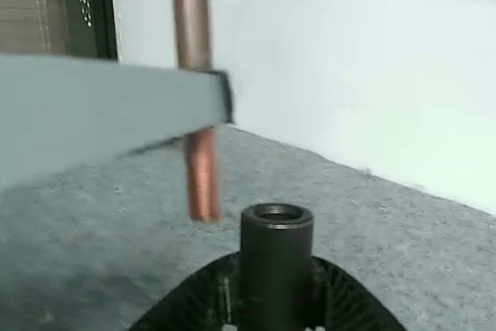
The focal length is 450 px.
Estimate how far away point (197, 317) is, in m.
0.097
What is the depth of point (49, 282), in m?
0.308
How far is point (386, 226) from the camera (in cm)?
40.8
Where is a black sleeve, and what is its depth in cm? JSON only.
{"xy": [276, 241], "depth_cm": 10.9}
